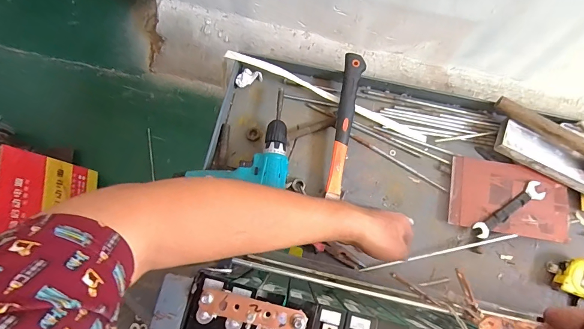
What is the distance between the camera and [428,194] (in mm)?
666

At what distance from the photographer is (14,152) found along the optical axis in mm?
938

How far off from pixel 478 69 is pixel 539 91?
237 mm

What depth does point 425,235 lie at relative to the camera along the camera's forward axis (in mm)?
649

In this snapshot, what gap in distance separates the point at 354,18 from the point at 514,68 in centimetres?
59.8

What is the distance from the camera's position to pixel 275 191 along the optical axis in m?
0.32

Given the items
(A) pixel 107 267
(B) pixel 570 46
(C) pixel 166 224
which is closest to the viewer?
(A) pixel 107 267

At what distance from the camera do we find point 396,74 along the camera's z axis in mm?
1313

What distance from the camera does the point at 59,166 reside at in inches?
43.00

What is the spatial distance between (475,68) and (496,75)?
8.2 centimetres

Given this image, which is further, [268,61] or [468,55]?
[468,55]

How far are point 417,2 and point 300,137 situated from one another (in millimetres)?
649

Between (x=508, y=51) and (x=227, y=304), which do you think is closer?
(x=227, y=304)

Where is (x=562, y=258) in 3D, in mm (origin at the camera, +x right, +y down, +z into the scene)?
(504, 175, 632)

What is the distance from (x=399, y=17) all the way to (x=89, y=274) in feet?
3.79

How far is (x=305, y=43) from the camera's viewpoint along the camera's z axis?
1.33 metres

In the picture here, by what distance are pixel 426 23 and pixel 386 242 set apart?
0.95 meters

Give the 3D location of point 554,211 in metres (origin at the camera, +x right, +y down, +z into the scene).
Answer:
(0.493, 0.088, 0.637)

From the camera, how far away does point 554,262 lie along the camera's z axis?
62.9 centimetres

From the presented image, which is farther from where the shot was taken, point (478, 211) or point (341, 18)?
point (341, 18)

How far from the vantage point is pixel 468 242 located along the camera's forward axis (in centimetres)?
64.0

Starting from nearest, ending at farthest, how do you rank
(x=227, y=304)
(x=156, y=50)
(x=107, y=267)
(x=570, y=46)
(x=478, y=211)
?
(x=107, y=267) → (x=227, y=304) → (x=478, y=211) → (x=570, y=46) → (x=156, y=50)

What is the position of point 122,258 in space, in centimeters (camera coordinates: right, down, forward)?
(-11.3, 6.2, 22.6)
